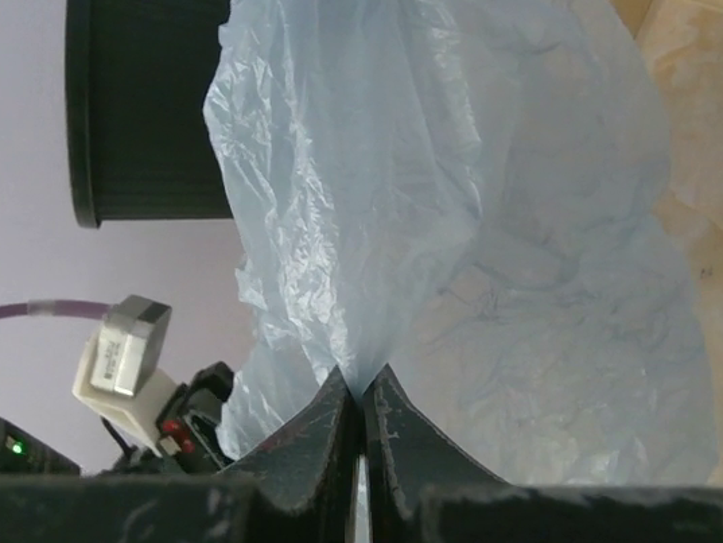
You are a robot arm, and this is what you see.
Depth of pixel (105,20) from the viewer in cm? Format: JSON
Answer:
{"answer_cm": 41.5}
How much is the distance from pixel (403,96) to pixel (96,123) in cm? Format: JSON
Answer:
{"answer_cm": 34.4}
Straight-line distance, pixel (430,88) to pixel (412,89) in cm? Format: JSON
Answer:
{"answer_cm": 0.4}
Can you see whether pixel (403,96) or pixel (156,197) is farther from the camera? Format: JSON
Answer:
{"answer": "pixel (156,197)"}
